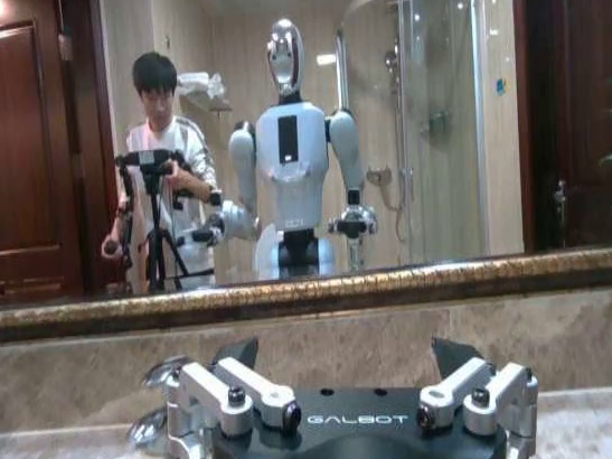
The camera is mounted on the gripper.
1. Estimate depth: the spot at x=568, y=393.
Approx. 0.566 m.
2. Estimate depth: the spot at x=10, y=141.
Approx. 2.150 m.
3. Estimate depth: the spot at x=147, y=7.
Approx. 2.158 m.
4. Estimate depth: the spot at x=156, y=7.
Approx. 2.210 m.
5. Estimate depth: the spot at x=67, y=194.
Approx. 2.134 m.
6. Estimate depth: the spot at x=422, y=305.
Approx. 0.597 m.
